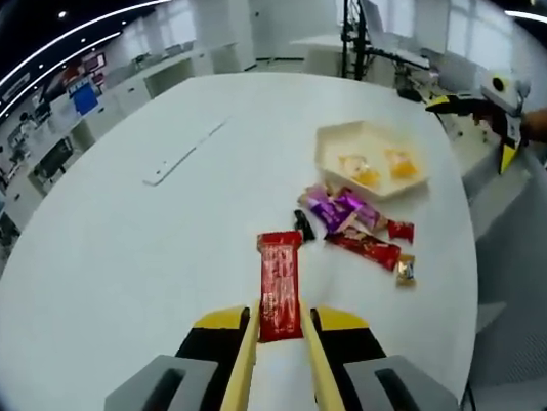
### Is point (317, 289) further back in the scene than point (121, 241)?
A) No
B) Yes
A)

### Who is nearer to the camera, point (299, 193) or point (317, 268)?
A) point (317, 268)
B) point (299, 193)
A)

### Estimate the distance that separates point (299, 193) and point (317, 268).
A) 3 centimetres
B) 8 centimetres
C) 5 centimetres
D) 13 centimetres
D)

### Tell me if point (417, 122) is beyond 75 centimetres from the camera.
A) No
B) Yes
A)

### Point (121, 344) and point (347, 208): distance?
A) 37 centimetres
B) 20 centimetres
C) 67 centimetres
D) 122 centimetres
A)

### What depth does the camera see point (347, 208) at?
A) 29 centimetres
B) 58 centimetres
A)

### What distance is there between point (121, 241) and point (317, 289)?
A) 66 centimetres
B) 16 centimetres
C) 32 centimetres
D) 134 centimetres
C)

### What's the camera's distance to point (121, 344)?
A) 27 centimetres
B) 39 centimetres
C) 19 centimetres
C)

